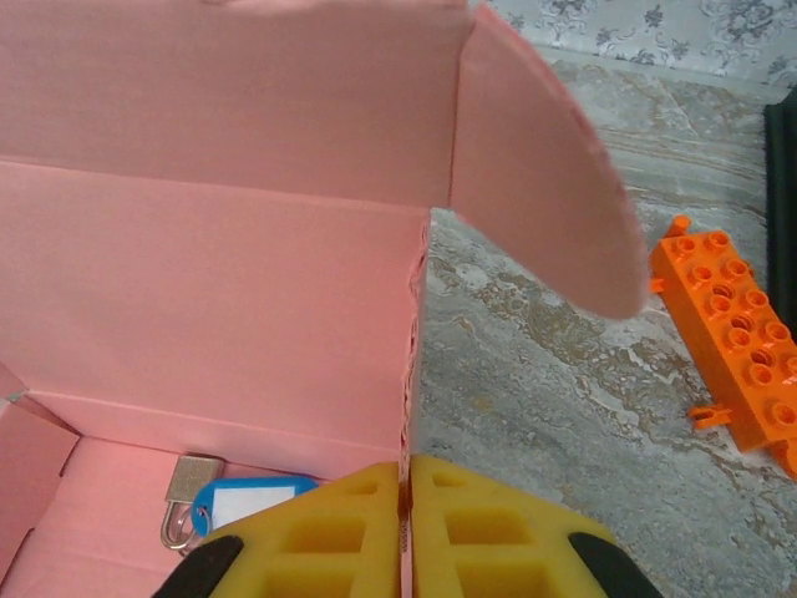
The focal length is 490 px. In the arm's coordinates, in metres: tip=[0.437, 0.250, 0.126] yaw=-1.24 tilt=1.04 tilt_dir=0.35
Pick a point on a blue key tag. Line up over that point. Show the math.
Blue key tag: pixel (226, 501)
Where the gripper would land: (415, 552)
Error right in the picture ≈ -0.067 m
Error up in the picture ≈ 0.015 m
Picture right, in the arm's axes = (cos(yaw), sin(yaw)) = (cos(-1.24), sin(-1.24)) = (0.325, -0.946)
Picture up, in the arm's axes = (-sin(yaw), cos(yaw)) = (0.946, 0.325)
Move = error right × picture right + error up × picture up = -0.067 × (0.325, -0.946) + 0.015 × (0.946, 0.325) = (-0.008, 0.068) m
New position = tip + move = (0.437, 0.250) + (-0.008, 0.068) = (0.429, 0.318) m
Distance to move = √((-0.008)² + 0.068²) = 0.068 m
Lined up to begin with (within 0.02 m)? 0.068 ≥ 0.02, so no
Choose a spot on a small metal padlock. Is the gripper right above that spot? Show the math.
Small metal padlock: pixel (194, 472)
Where the gripper would land: (415, 552)
Error right in the picture ≈ -0.082 m
Error up in the picture ≈ 0.026 m
Picture right, in the arm's axes = (cos(yaw), sin(yaw)) = (cos(-1.24), sin(-1.24)) = (0.325, -0.946)
Picture up, in the arm's axes = (-sin(yaw), cos(yaw)) = (0.946, 0.325)
Move = error right × picture right + error up × picture up = -0.082 × (0.325, -0.946) + 0.026 × (0.946, 0.325) = (-0.002, 0.086) m
New position = tip + move = (0.437, 0.250) + (-0.002, 0.086) = (0.435, 0.336) m
Distance to move = √((-0.002)² + 0.086²) = 0.086 m
Lined up (within 0.02 m)? 0.086 ≥ 0.02, so no
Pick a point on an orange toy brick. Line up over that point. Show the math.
Orange toy brick: pixel (742, 349)
Where the gripper would land: (415, 552)
Error right in the picture ≈ 0.133 m
Error up in the picture ≈ 0.067 m
Picture right, in the arm's axes = (cos(yaw), sin(yaw)) = (cos(-1.24), sin(-1.24)) = (0.325, -0.946)
Picture up, in the arm's axes = (-sin(yaw), cos(yaw)) = (0.946, 0.325)
Move = error right × picture right + error up × picture up = 0.133 × (0.325, -0.946) + 0.067 × (0.946, 0.325) = (0.107, -0.104) m
New position = tip + move = (0.437, 0.250) + (0.107, -0.104) = (0.544, 0.146) m
Distance to move = √(0.107² + (-0.104)²) = 0.149 m
Lined up to begin with (within 0.02 m)? 0.149 ≥ 0.02, so no
